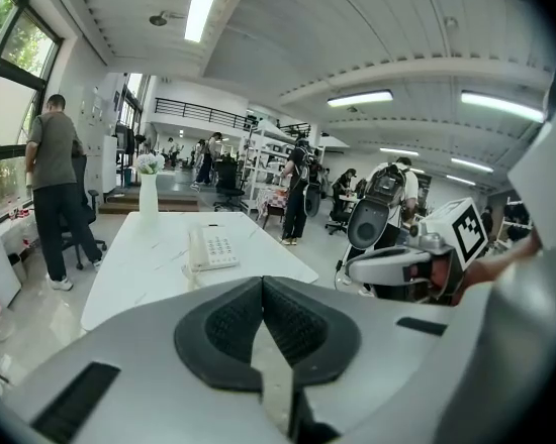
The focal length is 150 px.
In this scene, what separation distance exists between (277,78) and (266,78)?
0.235 meters

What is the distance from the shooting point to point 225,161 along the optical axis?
3141 mm

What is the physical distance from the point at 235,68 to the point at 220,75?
1.303ft

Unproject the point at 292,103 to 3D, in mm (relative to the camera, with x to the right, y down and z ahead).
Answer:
(449, -3058, 3287)

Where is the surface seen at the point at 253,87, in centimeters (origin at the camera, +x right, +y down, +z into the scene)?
(-49.9, -307.1, 267.7)

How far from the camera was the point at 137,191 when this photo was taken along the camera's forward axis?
225.6cm

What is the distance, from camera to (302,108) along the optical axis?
138.40 inches

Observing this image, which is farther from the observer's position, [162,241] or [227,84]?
[227,84]

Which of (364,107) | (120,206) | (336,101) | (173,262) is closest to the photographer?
(173,262)

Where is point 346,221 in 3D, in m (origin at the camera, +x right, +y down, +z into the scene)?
(1.474, 0.005, 3.198)

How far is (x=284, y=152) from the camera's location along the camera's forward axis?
3451 millimetres

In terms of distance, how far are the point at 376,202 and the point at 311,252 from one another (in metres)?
1.478

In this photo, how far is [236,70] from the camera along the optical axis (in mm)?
2006

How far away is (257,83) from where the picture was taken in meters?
2.505

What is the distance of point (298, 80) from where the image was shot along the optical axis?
2.261 metres

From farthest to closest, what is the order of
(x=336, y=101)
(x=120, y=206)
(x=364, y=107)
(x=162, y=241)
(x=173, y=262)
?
(x=364, y=107) → (x=336, y=101) → (x=120, y=206) → (x=162, y=241) → (x=173, y=262)

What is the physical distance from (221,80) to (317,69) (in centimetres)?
196.2

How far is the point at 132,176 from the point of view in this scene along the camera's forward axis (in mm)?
2471

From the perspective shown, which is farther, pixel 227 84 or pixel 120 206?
pixel 227 84

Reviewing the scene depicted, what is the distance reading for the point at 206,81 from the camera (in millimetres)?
2131

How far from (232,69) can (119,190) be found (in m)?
3.251

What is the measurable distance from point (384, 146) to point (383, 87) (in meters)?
3.341

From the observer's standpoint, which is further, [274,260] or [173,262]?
[274,260]
